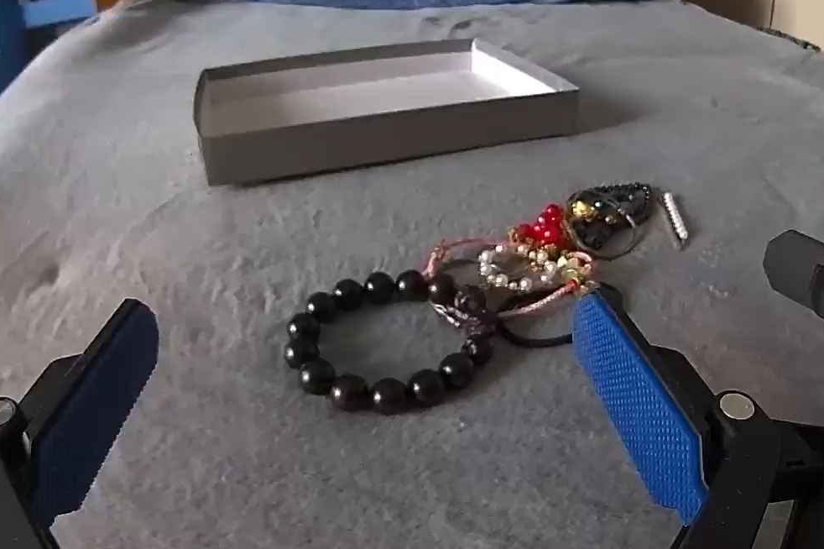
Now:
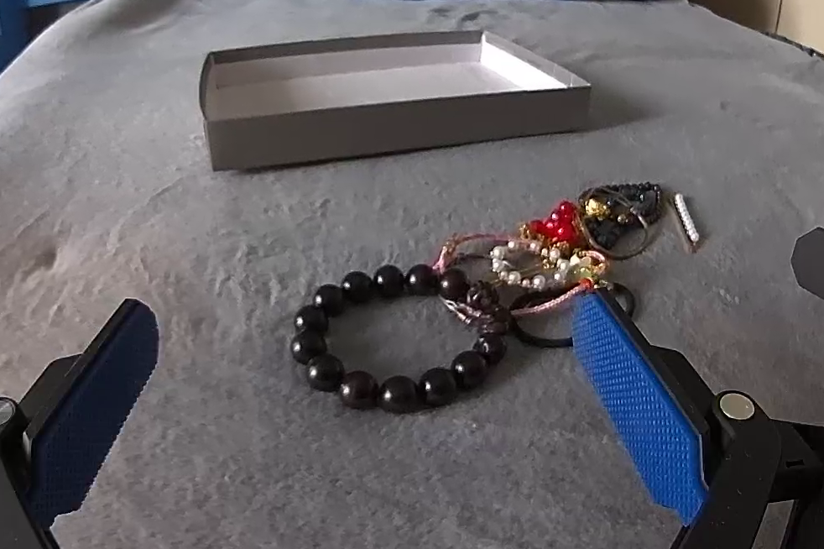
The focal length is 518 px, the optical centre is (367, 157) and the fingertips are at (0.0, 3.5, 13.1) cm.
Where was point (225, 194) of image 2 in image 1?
[220, 208]
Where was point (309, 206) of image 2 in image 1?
[302, 217]
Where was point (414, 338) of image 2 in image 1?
[403, 342]
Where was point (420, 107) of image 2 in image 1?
[412, 116]
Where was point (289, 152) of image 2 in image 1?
[283, 165]
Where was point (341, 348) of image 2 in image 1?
[333, 353]
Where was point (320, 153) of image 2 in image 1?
[312, 165]
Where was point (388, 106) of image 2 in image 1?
[380, 116]
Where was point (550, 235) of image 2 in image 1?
[538, 238]
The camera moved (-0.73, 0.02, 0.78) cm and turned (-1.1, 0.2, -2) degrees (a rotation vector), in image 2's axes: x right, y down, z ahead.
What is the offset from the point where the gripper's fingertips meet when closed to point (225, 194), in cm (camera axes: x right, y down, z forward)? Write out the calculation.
Same point in image 1: (220, 208)
Lens distortion: small
Without the rotation = (220, 208) rotated by (1.1, -0.2, 2) degrees = (217, 193)
Disparity in x = 217 - 225 = -8 px, too small to triangulate
Depth ≈ 31.0 cm
Right of the camera ≈ -8.7 cm
Down from the camera ≈ 2.3 cm
From the fingertips = (right, down, depth) - fingertips = (-8.7, 2.3, 31.0) - (0.0, 3.5, 13.1) = (-8.7, -1.2, 17.9) cm
Would closing now pinch that exact spot? no
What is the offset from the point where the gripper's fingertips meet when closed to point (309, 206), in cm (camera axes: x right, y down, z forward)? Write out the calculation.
Same point in image 1: (302, 217)
Lens distortion: small
Without the rotation = (302, 217) rotated by (1.1, -0.2, 2) degrees = (298, 205)
Disparity in x = 298 - 309 = -11 px
Pixels from centre = 298 - 367 = -69 px
Depth = (focal length × move right - pixels from centre × move ahead) / disparity = (518 × (-0.73) - (-69) × 0.78) / (-11) = (-378.14 - (-53.82)) / (-11) = -324.32 / (-11) = 29.5 cm
Right of the camera = (x - centre x) × depth / focal length = (309 - 367) × 29.5 / 518 = -3.3 cm
Down from the camera = (y - centre y) × depth / focal length = (206 - 157) × 29.5 / 518 = 2.8 cm
From the fingertips = (right, down, depth) - fingertips = (-3.3, 2.8, 29.5) - (0.0, 3.5, 13.1) = (-3.3, -0.7, 16.4) cm
Would closing now pinch that exact spot? no
